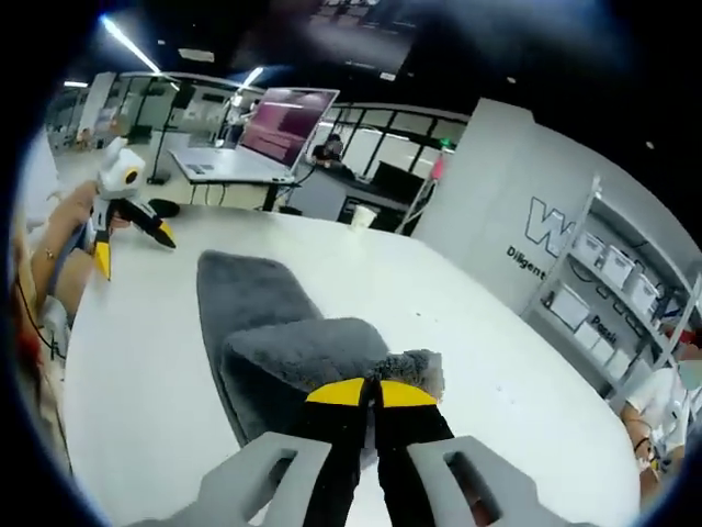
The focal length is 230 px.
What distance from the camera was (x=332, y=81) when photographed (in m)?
3.85

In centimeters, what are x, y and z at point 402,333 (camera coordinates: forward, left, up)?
(39.6, -7.0, -10.6)

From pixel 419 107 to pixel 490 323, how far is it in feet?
13.65

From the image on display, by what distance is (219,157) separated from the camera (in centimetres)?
46.0

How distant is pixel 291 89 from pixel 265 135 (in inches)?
6.43

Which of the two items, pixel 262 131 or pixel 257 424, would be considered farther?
pixel 262 131

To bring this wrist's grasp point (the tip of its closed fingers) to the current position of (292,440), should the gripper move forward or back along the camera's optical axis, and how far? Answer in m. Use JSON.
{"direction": "back", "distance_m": 0.069}

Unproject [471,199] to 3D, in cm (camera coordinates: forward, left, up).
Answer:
(236.2, -124.7, 84.7)

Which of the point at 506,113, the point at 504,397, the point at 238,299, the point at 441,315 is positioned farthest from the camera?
the point at 506,113

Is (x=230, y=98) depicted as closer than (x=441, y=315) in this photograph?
No

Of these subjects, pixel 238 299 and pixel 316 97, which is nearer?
pixel 238 299

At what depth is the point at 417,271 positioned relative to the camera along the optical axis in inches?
28.32

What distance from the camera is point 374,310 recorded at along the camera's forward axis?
0.43 m

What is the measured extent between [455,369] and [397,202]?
252.0 cm

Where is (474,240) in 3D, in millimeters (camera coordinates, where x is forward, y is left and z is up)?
(2416, -1278, 367)

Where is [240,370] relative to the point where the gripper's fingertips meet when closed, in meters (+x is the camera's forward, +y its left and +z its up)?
(0.062, 0.130, -0.040)

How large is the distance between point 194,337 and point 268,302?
0.395 feet

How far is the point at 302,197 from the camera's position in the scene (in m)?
2.65

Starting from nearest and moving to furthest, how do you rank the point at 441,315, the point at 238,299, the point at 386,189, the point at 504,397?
the point at 238,299 → the point at 504,397 → the point at 441,315 → the point at 386,189

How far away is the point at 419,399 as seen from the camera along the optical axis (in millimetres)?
90

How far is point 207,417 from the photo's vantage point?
0.14m

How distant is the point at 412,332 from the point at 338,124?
6.14 meters

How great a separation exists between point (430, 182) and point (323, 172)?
4.102 feet

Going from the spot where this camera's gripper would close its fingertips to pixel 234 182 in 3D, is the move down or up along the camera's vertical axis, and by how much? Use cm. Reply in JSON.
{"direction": "up", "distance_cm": 23.7}

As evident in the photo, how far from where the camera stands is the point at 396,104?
144.79 inches

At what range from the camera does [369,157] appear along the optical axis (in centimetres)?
432.7

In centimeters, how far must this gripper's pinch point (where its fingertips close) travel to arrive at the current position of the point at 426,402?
4.4
